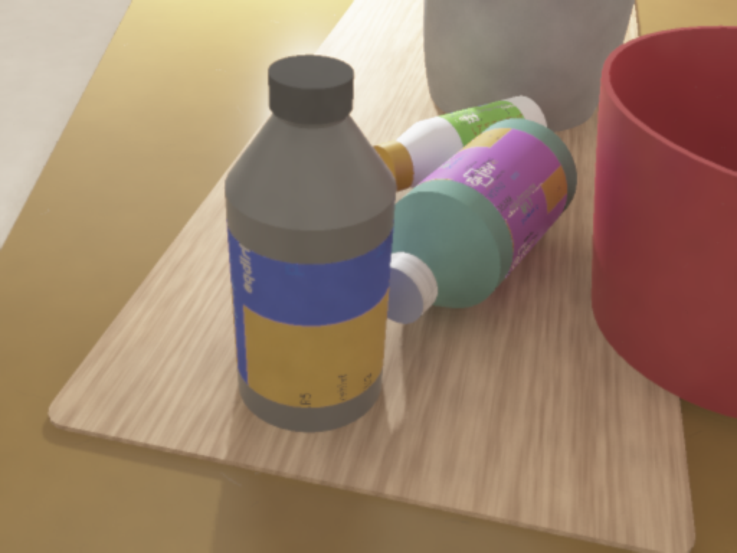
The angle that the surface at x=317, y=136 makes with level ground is 57°.
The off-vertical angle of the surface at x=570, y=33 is 1°.
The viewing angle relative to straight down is 53°.
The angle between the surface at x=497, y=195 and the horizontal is 31°.
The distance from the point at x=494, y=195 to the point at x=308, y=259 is 13 centimeters.
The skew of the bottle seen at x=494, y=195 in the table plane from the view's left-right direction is 57°.
